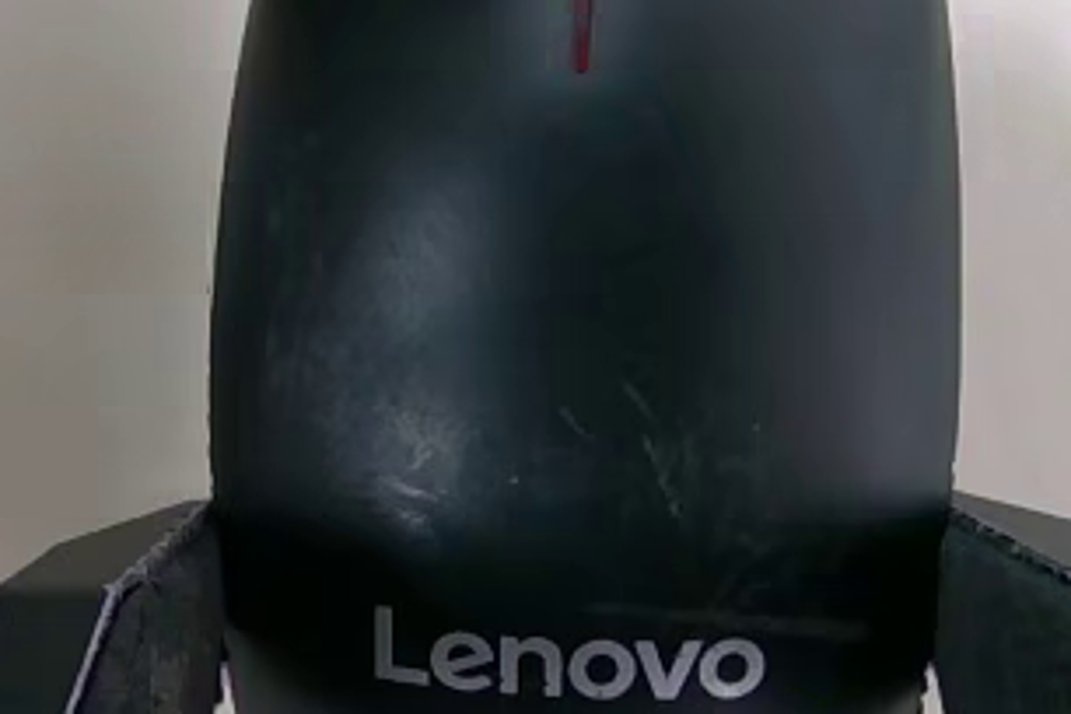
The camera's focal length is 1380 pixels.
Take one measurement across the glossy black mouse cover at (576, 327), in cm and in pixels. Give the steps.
True span ≈ 5.6 cm
Opposite edges: (215, 327), (957, 327)
Span in pixels = 957 - 215 = 742 px
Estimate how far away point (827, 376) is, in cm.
9.4
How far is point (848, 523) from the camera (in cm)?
9.3
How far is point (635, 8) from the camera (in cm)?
9.7
